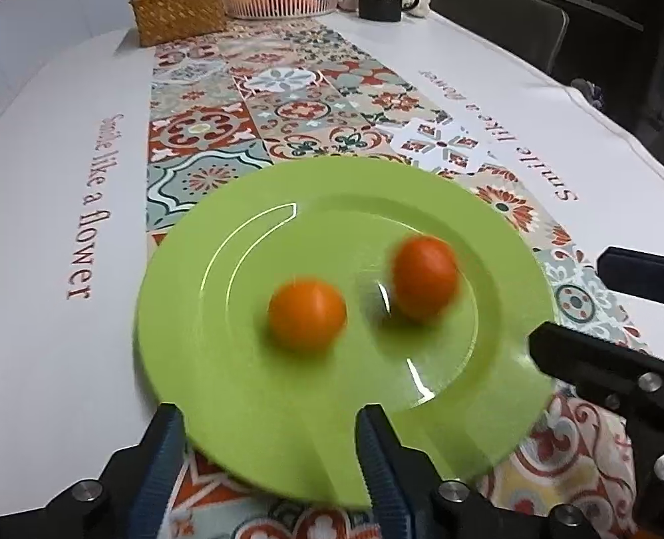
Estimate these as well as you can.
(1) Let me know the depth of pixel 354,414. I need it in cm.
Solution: The camera is 16.9 centimeters from pixel 354,414.
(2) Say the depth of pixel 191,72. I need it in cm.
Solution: Roughly 46.8 centimeters.
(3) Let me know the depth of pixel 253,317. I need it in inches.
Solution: 7.9 inches.
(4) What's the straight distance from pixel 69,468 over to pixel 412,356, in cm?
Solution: It comes to 17.3 centimeters.
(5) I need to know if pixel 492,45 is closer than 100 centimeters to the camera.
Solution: Yes
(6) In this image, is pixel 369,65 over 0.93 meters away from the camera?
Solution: No
